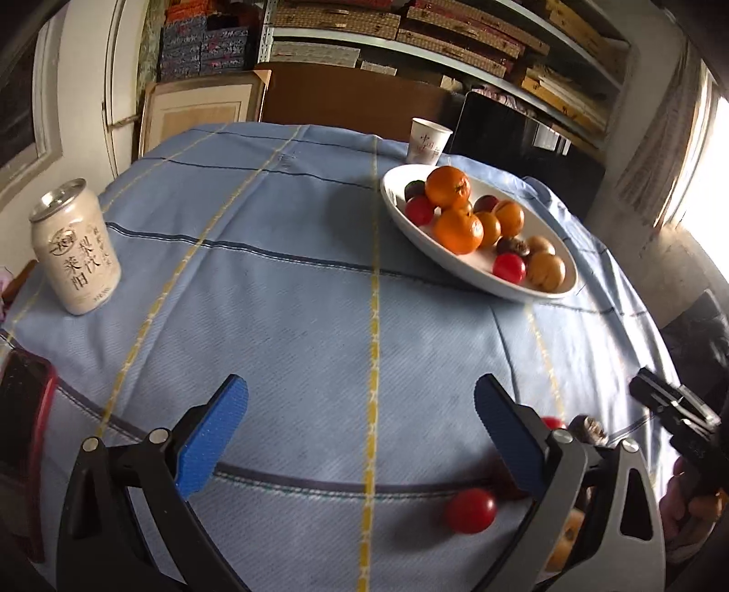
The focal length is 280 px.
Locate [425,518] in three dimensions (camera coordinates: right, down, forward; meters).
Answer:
(0.034, 0.115, 0.111)

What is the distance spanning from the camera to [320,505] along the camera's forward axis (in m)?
0.110

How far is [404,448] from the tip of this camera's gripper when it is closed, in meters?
0.054

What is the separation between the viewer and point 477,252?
277mm

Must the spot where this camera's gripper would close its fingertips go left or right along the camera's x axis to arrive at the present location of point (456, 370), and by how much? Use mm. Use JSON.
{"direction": "right", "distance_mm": 66}

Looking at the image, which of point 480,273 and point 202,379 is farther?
point 480,273

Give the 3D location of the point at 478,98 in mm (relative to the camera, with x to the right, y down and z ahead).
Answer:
(511, -876, 905)

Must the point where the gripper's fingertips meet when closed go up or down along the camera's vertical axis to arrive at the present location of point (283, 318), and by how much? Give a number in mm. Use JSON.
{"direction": "up", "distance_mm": 23}

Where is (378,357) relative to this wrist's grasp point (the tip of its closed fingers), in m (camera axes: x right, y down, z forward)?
(0.012, 0.002, 0.046)

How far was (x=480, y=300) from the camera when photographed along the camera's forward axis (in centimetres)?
23.7

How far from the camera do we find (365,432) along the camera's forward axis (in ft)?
0.466

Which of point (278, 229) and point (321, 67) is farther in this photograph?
point (321, 67)

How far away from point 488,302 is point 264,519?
0.778 ft

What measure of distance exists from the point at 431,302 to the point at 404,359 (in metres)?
0.062

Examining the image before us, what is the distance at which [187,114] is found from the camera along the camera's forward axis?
0.879 m

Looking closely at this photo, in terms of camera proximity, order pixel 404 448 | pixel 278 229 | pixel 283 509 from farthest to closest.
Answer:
pixel 278 229, pixel 404 448, pixel 283 509

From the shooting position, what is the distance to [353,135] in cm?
49.8

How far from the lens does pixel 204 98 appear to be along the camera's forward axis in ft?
2.810

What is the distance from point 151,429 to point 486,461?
197 millimetres

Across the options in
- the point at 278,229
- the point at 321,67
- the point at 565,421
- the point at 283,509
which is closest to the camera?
the point at 283,509

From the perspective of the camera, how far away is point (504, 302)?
0.796 ft

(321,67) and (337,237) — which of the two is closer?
(337,237)

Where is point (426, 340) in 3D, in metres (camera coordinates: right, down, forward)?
(0.047, 0.028, 0.193)

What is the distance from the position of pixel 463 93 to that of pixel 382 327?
145.4cm

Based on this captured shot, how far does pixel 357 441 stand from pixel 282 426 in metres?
0.041

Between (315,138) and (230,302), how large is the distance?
41.1 cm

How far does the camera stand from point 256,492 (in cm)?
10.7
